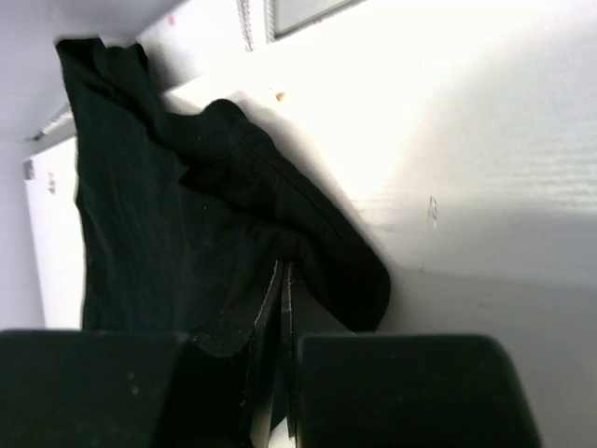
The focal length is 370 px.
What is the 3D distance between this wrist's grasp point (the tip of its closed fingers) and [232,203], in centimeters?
4.1

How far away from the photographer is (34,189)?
0.66 metres

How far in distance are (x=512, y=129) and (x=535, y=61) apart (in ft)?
0.05

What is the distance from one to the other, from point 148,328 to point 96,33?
0.23m

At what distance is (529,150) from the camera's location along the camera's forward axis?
0.291 ft

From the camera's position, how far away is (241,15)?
0.583 ft

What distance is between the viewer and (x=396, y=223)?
119 millimetres

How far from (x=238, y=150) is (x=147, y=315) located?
159 mm

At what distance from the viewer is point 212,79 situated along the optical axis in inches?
7.44

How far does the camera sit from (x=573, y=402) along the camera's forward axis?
8.9cm

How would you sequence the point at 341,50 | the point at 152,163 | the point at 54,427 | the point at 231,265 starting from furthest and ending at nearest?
the point at 152,163
the point at 231,265
the point at 341,50
the point at 54,427

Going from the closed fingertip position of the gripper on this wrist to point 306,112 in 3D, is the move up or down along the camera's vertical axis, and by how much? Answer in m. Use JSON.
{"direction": "up", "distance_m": 0.062}

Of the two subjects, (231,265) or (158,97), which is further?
(158,97)

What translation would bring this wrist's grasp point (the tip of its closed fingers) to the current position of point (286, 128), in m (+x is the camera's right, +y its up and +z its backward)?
(0.001, 0.059, -0.002)

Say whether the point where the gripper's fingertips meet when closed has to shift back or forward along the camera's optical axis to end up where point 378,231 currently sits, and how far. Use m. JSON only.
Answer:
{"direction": "back", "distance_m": 0.025}

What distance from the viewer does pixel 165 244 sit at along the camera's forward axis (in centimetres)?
22.4

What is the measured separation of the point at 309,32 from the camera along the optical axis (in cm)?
13.7

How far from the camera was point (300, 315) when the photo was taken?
89mm

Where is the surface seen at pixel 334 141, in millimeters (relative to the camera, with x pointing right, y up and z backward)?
(13, 32, -134)

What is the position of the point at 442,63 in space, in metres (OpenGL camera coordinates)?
(0.040, 0.047, -0.102)

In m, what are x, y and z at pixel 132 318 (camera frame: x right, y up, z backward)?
(-0.126, -0.068, -0.276)

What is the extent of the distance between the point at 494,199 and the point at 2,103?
23.26 inches

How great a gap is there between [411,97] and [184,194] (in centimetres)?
12.3

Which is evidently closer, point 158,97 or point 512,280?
point 512,280

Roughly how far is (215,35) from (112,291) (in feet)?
0.72

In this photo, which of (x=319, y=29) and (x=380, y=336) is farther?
(x=319, y=29)

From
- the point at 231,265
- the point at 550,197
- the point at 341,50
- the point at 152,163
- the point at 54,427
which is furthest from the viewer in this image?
the point at 152,163
